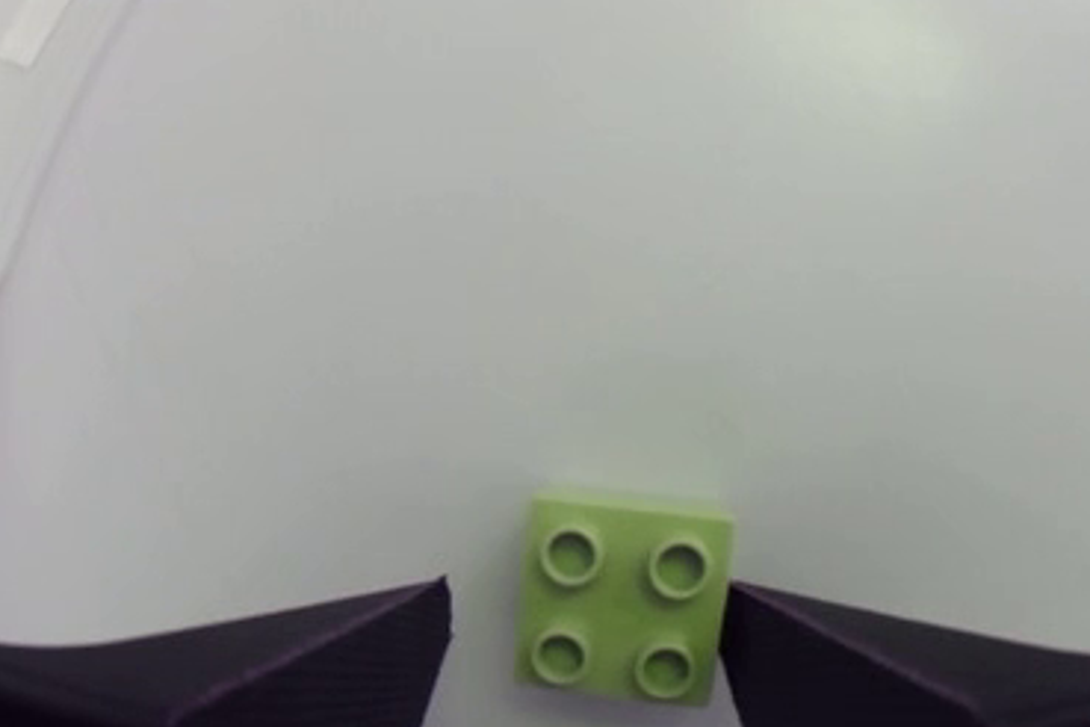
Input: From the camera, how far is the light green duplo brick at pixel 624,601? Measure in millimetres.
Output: The depth is 101 millimetres.
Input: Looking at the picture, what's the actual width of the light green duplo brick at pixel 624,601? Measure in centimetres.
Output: It measures about 3.1 centimetres.
